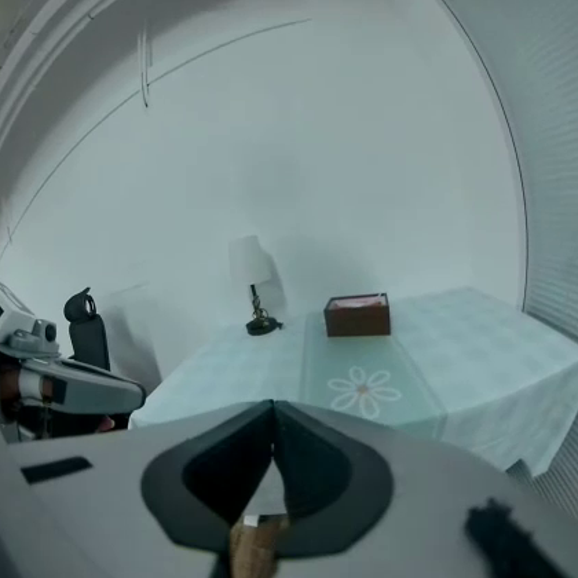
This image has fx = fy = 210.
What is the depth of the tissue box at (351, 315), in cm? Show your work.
True span ≈ 19.1 cm
Edges: (325, 318), (388, 313)
Apparent span = √((388 − 325)² + (318 − 313)²) = 63 px
Depth = focal length × true span ÷ apparent span = 210 × 19.1 ÷ 63 = 63.7 cm
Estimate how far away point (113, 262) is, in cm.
103.8
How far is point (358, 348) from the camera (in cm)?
55.6
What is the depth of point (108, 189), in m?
0.928
